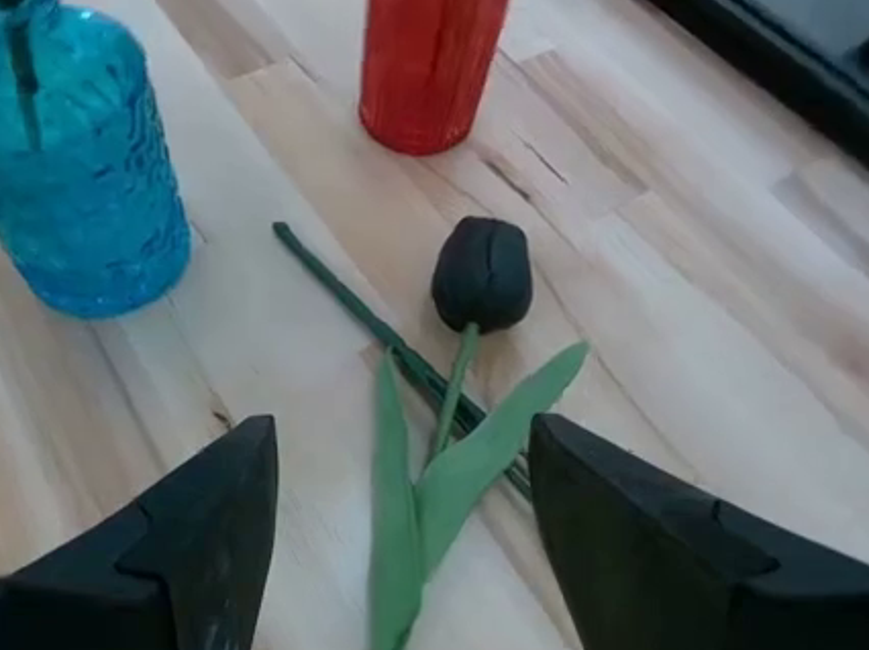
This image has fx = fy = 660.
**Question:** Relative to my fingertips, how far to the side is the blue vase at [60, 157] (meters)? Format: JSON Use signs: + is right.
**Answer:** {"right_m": -0.086}

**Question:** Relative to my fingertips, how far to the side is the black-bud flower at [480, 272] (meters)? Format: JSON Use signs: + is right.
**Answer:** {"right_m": 0.035}

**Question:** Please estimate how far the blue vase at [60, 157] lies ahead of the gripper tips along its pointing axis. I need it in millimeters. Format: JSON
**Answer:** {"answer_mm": 84}

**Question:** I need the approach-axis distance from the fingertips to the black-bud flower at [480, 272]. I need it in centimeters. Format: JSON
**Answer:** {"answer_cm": 12.0}

